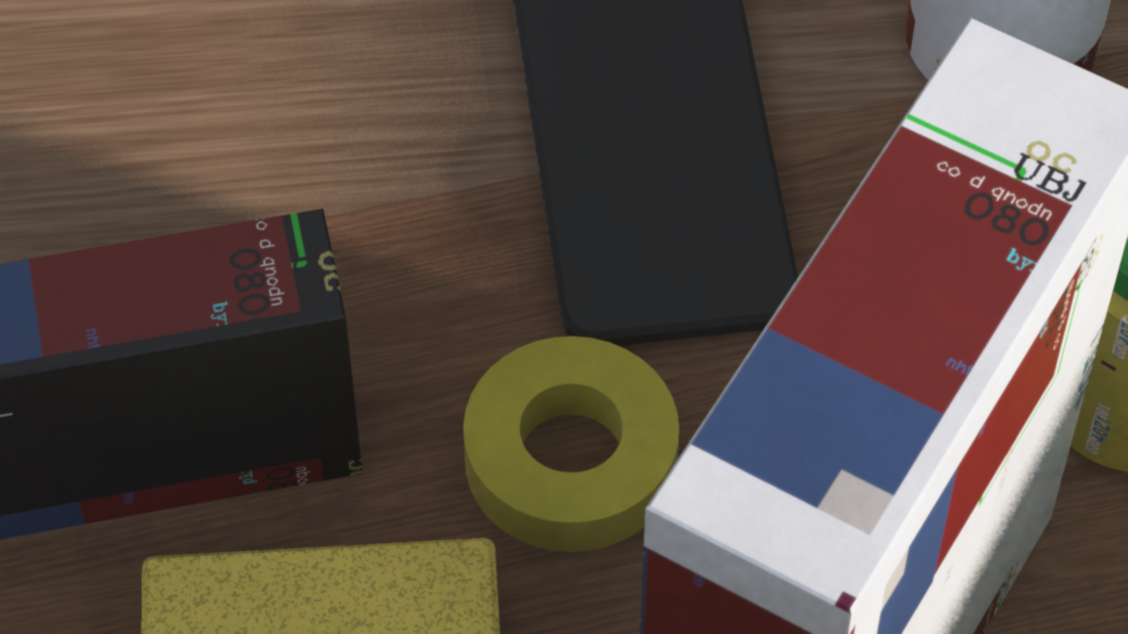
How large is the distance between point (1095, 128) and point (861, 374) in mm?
96

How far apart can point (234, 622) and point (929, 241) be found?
260mm

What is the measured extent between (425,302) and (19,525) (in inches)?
5.91

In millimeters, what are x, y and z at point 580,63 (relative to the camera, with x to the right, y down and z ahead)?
(5, -85, 1076)

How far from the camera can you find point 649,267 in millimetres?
1032

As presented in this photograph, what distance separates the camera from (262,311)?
36.34 inches

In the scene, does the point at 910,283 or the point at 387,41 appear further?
the point at 387,41

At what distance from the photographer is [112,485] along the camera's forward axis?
0.974 m

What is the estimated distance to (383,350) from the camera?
40.36 inches

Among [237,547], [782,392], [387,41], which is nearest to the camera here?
[782,392]

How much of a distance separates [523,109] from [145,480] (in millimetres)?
194

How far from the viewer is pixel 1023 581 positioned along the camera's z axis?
0.981 m

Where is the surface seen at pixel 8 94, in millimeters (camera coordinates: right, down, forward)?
(-188, -75, 1080)

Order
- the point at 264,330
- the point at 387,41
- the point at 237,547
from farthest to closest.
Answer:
1. the point at 387,41
2. the point at 237,547
3. the point at 264,330

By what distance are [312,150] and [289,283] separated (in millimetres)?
148

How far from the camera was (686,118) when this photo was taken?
106.4 cm

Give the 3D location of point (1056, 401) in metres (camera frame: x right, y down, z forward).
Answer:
(0.136, 0.023, 0.880)

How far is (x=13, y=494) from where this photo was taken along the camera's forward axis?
3.170 ft

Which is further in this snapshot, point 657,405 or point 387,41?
point 387,41

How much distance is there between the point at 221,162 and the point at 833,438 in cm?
36.7

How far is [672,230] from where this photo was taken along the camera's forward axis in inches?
40.95

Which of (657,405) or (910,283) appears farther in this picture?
(657,405)

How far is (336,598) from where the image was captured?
93.5cm
